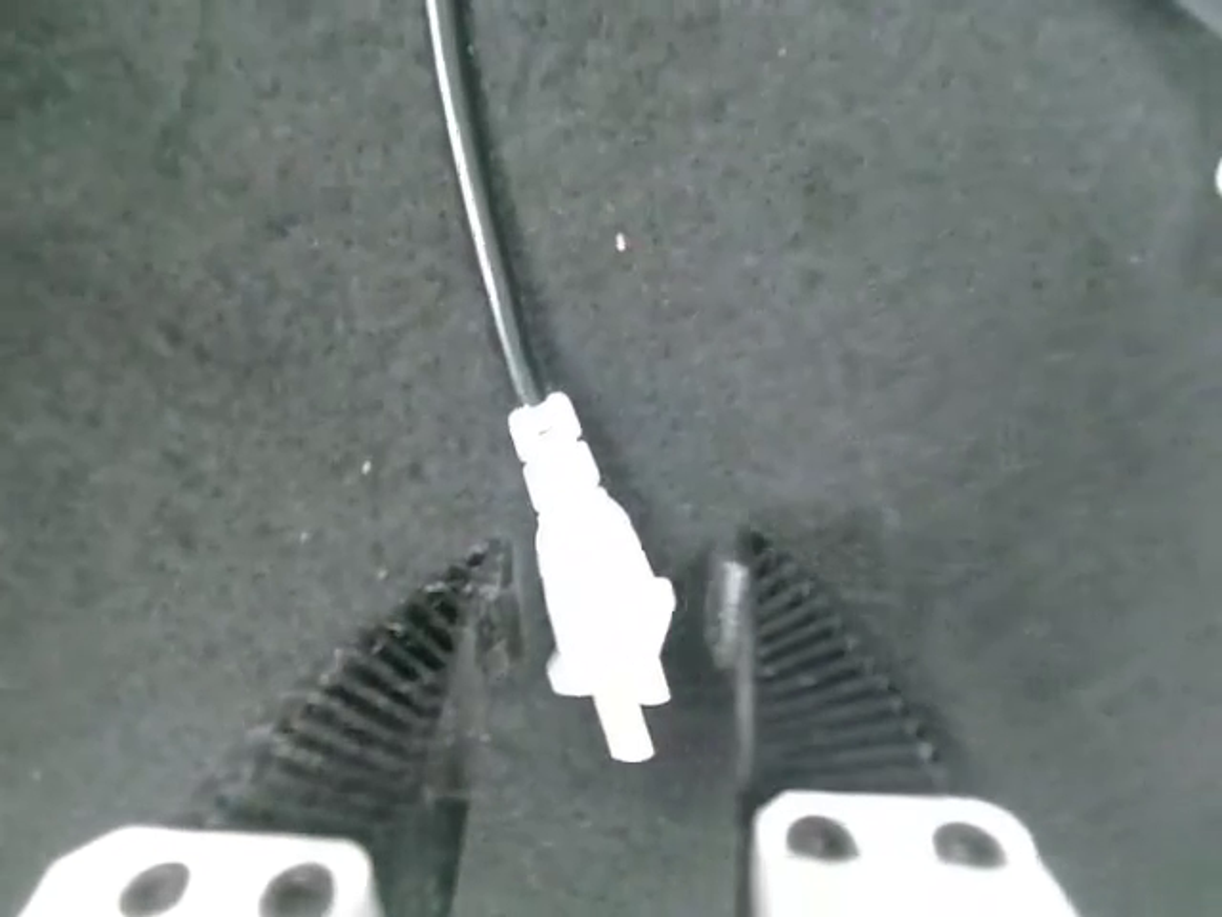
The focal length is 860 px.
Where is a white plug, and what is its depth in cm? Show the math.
Pixel: (608, 606)
Endpoints: (542, 585), (651, 568)
Size in the image = √((651 − 542)² + (585 − 568)²) = 110 px
Actual size ≈ 1.6 cm
Depth = focal length × actual size / size in the image = 860 × 1.6 / 110 = 12.5 cm
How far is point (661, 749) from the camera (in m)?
0.146
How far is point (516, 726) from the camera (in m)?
0.143
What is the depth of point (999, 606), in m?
0.140
